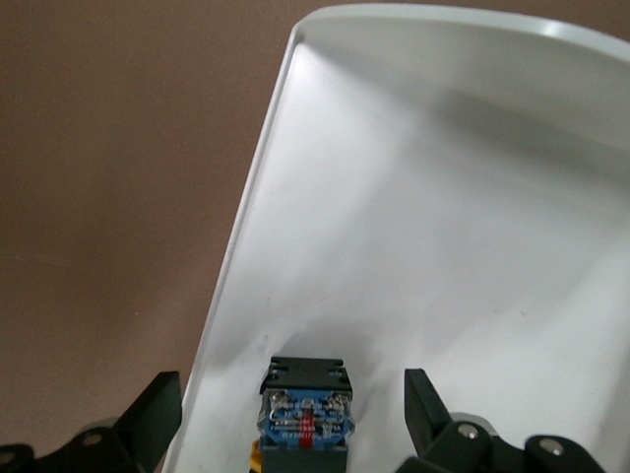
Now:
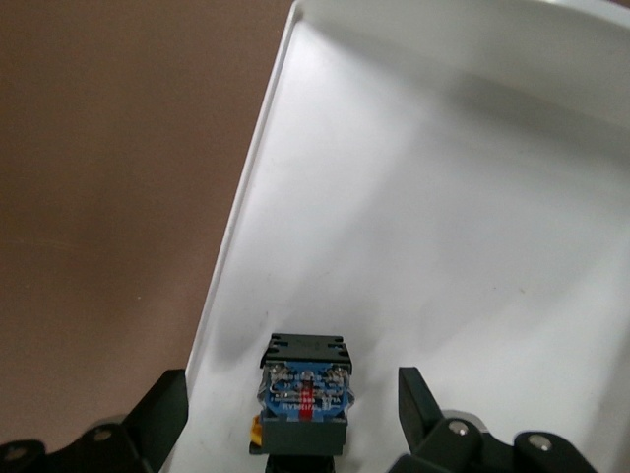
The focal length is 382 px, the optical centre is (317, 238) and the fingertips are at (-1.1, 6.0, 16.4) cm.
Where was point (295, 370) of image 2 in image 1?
[295, 398]
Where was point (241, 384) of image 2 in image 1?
[240, 407]
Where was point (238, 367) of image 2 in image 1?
[237, 390]
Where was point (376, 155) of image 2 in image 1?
[372, 174]
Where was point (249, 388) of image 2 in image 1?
[248, 412]
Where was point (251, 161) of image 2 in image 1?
[251, 183]
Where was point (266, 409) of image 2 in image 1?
[265, 437]
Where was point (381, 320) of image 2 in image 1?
[382, 338]
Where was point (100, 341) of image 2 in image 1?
[97, 357]
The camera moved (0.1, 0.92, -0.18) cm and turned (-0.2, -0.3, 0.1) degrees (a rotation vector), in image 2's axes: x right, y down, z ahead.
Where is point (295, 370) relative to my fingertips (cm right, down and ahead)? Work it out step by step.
Same point in image 1: (295, 398)
Lens distortion: small
Corrected for the turn = (295, 398) rotated by (0.2, 0.3, -0.1) degrees = (297, 396)
Disparity in y = 396 - 370 = 26 px
Pixels from centre = 396 - 238 = 158 px
Depth = (focal length * move down - pixels from centre * move ahead) / disparity = (382 * 0.92 - 158 * (-0.18)) / 26 = (351.44 - (-28.44)) / 26 = 379.88 / 26 = 14.6 cm
Right of the camera = (x - centre x) * depth / focal length = (295 - 317) * 14.6 / 382 = -0.8 cm
Down from the camera = (y - centre y) * depth / focal length = (370 - 238) * 14.6 / 382 = 5.0 cm
From the fingertips = (right, down, depth) - fingertips = (-0.8, 5.0, 14.6) - (-1.1, 6.0, 16.4) = (0.3, -1.0, -1.8) cm
Between the fingers? maybe
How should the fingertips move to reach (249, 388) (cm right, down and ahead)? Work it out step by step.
Same point in image 1: (248, 412)
Lens distortion: small
Corrected for the turn = (248, 412) rotated by (0.2, 0.3, -0.1) degrees = (250, 410)
Disparity in y = 410 - 388 = 22 px
Pixels from centre = 410 - 238 = 172 px
Depth = (focal length * move down - pixels from centre * move ahead) / disparity = (382 * 0.92 - 172 * (-0.18)) / 22 = (351.44 - (-30.96)) / 22 = 382.4 / 22 = 17.4 cm
Right of the camera = (x - centre x) * depth / focal length = (249 - 317) * 17.4 / 382 = -3.1 cm
Down from the camera = (y - centre y) * depth / focal length = (388 - 238) * 17.4 / 382 = 6.8 cm
From the fingertips = (right, down, depth) - fingertips = (-3.1, 6.8, 17.4) - (-1.1, 6.0, 16.4) = (-2.0, 0.8, 1.0) cm
Between the fingers? maybe
